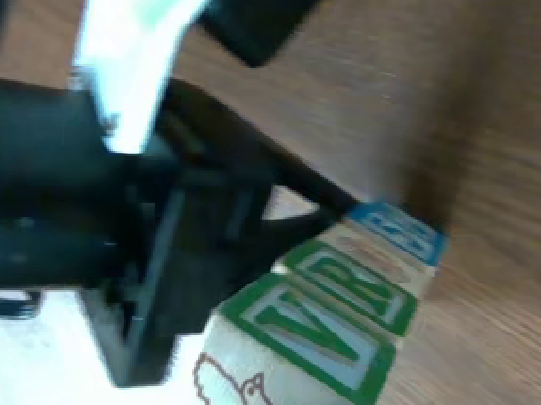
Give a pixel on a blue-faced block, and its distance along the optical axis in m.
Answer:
(398, 234), 0.196 m

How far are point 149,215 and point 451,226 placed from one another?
0.12 meters

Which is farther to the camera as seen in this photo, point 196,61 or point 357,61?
point 196,61

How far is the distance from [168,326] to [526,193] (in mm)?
133

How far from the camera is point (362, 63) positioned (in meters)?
0.26

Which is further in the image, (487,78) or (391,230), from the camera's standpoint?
(487,78)

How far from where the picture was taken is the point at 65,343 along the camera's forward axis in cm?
37.3

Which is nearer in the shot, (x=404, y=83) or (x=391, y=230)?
(x=391, y=230)

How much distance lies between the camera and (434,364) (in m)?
0.23

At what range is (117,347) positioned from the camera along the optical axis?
0.528 ft

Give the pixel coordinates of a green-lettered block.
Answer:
(319,332)

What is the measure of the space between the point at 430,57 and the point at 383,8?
0.107 ft

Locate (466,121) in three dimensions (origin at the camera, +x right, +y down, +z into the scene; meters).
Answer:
(0.073, -0.030, 0.228)

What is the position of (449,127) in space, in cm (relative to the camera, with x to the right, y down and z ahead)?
(6.8, -2.8, 23.2)

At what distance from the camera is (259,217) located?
0.16 meters

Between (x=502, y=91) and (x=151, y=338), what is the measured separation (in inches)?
5.97

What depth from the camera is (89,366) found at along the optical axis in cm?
35.6

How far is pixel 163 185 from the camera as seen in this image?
0.14m

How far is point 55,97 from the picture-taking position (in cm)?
16.2
